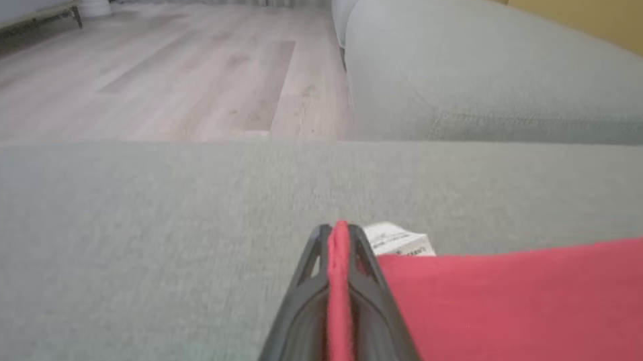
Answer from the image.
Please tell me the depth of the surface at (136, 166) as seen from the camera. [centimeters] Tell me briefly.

The depth is 22.3 centimetres.

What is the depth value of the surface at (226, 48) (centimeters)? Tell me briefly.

Roughly 188.6 centimetres from the viewpoint.

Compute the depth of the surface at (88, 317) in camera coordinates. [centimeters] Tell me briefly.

12.3 centimetres or so.

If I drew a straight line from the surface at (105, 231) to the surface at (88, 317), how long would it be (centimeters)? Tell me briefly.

Estimated: 5.3 centimetres.

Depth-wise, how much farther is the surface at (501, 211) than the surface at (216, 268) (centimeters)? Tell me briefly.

I'd say 2.9 centimetres.

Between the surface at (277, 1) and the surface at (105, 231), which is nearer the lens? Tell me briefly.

The surface at (105, 231), I think.

